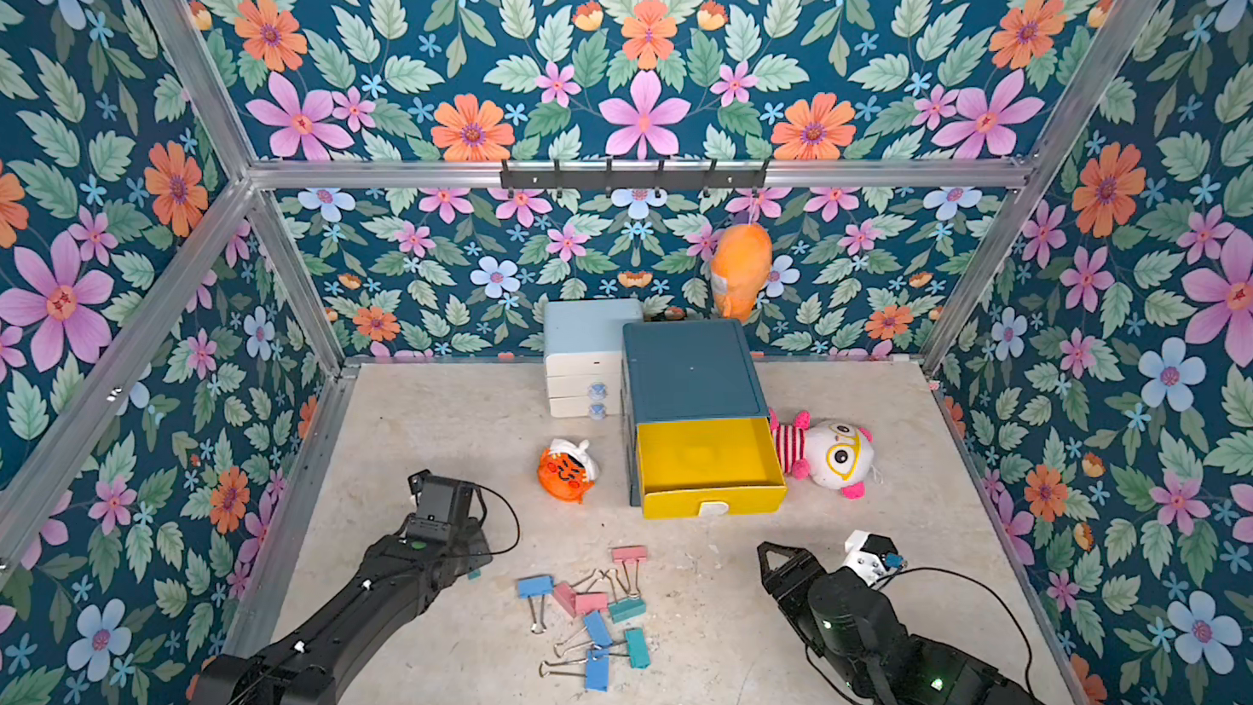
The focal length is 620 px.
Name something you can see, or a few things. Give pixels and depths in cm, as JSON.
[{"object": "blue binder clip bottom", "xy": [597, 662], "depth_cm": 84.5}, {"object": "black hook rail", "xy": [712, 176], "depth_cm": 94.1}]
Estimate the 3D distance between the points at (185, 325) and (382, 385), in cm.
38.5
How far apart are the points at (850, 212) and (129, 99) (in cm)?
101.8
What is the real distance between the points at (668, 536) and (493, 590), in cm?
28.4
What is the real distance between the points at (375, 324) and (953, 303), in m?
1.084
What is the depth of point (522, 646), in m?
0.883
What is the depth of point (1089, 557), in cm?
87.9
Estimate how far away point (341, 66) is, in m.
0.847
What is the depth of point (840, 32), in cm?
81.4
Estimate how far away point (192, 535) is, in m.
0.869
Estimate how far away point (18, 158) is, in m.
0.609
